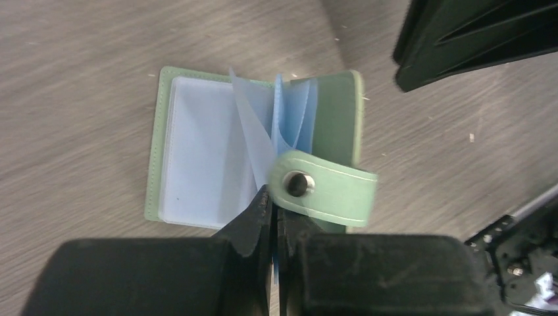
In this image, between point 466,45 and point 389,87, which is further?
point 389,87

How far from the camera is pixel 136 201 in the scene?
0.627 feet

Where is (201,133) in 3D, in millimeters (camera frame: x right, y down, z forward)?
(-53, -18, 197)

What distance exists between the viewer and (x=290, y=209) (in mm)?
105

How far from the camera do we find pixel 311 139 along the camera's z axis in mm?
131

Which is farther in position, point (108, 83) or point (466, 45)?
point (108, 83)

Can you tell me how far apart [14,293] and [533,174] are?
0.460 m

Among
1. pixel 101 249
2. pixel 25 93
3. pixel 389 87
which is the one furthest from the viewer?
pixel 389 87

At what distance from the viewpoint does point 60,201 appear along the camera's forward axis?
0.178 metres

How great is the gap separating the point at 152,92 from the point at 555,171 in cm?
40.9

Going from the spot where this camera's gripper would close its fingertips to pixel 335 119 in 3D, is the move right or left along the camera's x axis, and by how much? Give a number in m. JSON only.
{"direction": "right", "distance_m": 0.027}

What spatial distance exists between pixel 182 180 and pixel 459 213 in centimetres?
26.0

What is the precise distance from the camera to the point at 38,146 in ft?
0.562

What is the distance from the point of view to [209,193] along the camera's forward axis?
8.06 inches

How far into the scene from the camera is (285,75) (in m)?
0.209

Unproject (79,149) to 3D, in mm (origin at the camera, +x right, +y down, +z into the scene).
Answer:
(-126, -6, 178)

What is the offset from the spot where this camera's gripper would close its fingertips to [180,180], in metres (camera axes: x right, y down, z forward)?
(-0.066, -0.003, 0.048)

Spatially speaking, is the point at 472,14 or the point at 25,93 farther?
the point at 25,93

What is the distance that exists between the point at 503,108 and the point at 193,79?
0.289m

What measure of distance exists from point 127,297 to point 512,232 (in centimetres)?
37.3

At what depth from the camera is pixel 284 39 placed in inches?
8.07

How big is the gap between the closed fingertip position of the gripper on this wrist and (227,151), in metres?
0.069

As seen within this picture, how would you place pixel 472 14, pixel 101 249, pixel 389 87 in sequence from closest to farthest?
pixel 101 249 → pixel 472 14 → pixel 389 87

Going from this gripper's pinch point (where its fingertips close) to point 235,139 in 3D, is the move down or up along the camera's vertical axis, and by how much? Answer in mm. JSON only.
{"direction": "up", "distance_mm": 32}

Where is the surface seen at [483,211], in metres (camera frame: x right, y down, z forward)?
(0.207, 0.052, 0.285)

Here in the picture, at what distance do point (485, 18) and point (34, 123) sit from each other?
0.822ft

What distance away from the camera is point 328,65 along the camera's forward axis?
0.217 metres
